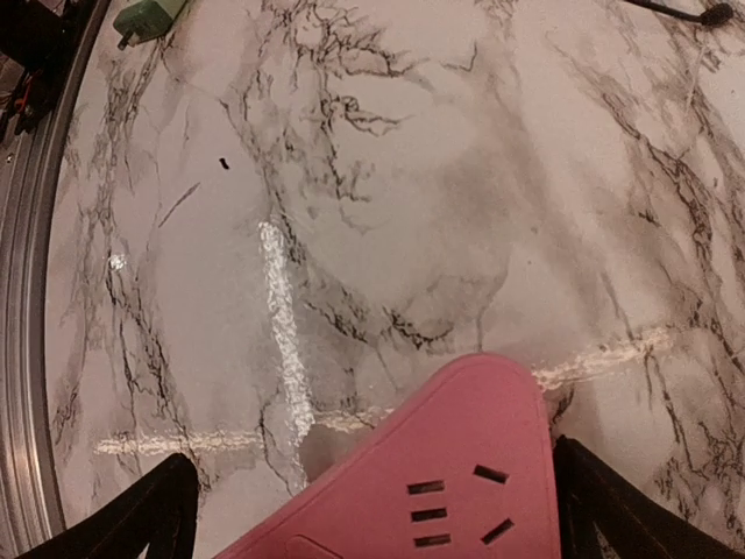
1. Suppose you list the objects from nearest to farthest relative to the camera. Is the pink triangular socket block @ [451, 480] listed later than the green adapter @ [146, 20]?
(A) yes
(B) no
(B)
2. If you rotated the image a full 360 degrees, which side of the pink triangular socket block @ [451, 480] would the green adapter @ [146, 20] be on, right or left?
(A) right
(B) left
(B)
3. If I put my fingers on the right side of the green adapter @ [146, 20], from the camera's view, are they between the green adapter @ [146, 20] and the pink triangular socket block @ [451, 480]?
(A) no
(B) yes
(B)
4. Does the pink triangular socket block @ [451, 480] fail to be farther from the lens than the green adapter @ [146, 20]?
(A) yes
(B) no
(A)
